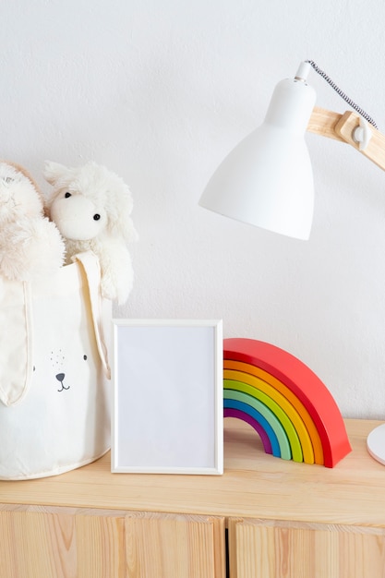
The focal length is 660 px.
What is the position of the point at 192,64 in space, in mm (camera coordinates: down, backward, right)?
(-386, -1128, 0)

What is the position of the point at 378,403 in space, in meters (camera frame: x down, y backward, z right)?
(0.21, -1.20, 0.34)

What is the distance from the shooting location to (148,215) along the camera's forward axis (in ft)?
3.92

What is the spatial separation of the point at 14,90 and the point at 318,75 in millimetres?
538

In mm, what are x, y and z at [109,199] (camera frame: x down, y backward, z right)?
(-142, -1047, -133)

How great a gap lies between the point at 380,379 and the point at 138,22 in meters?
0.76

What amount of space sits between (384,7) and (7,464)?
0.92 m

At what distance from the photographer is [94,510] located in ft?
2.92

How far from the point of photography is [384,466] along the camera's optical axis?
3.25ft

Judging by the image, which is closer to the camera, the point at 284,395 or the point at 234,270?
the point at 284,395

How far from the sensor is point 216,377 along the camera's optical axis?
3.19 ft

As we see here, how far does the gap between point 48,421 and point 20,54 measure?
66 cm

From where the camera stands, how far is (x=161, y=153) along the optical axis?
1169 mm

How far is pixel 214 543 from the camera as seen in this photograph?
87cm

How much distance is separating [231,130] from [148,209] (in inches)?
8.0

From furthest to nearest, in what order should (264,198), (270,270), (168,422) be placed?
(270,270) > (168,422) > (264,198)

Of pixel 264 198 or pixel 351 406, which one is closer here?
pixel 264 198

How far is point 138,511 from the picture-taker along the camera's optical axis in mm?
884

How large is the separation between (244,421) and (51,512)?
39cm

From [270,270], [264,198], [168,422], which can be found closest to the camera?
[264,198]

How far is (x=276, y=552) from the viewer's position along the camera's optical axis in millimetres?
855

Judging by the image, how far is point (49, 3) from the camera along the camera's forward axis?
115 cm

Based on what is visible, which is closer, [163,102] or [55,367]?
[55,367]
